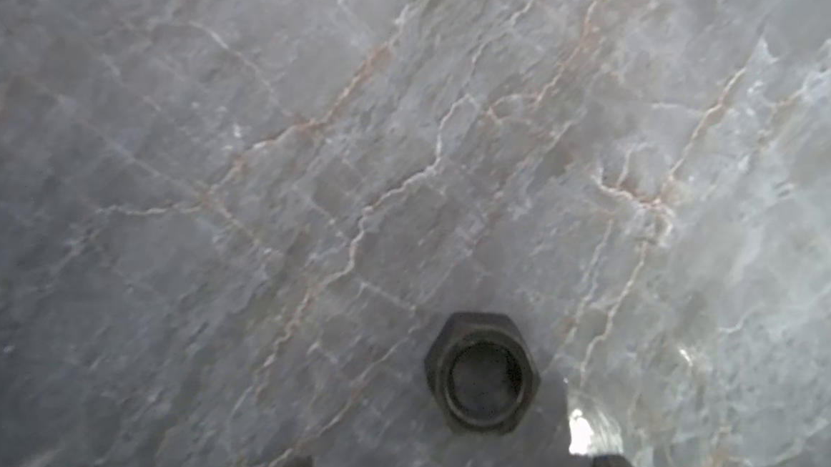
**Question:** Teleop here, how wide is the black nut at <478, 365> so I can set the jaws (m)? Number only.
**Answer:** 0.021

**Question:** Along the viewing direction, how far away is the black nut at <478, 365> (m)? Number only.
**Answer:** 0.105

